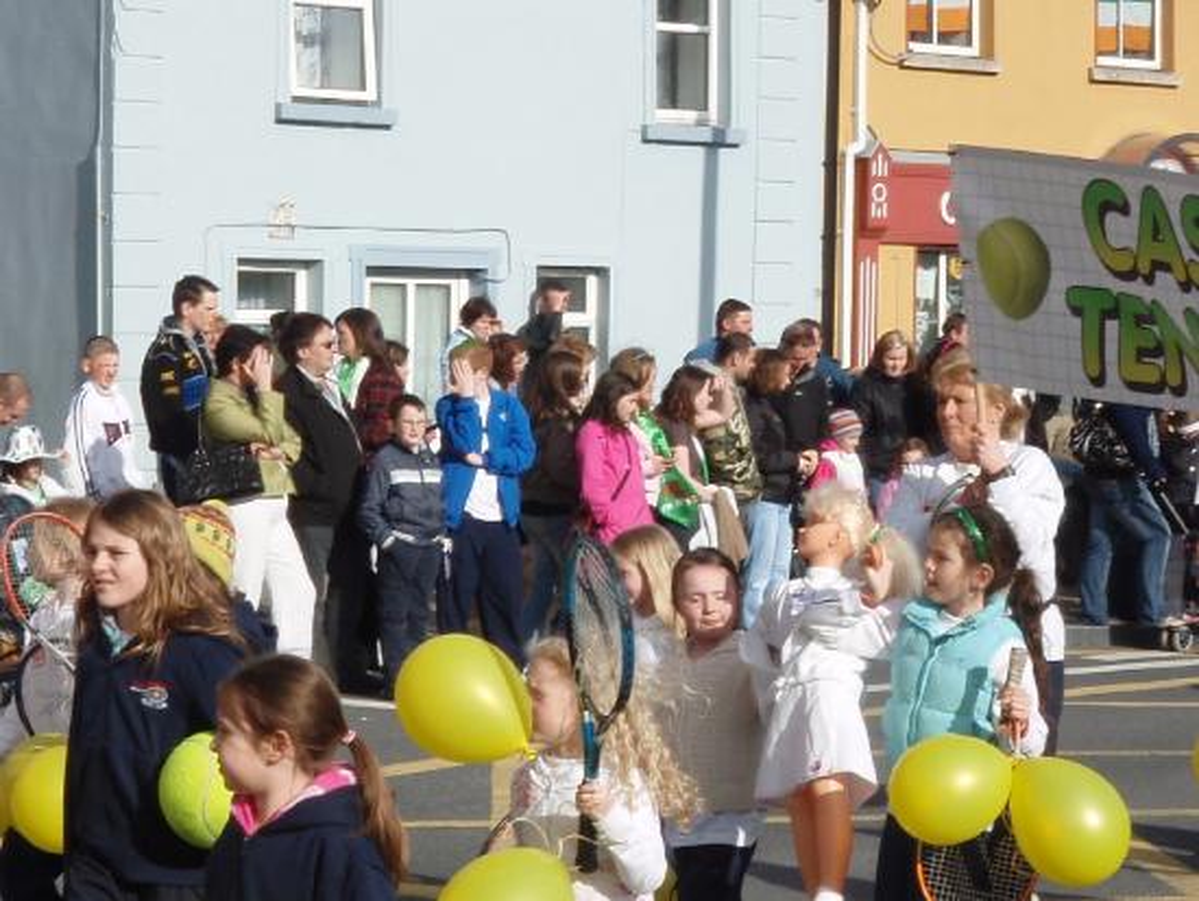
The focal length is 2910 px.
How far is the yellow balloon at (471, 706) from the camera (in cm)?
657.0
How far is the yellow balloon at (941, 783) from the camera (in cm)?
740.6
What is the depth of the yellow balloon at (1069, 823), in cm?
726.6
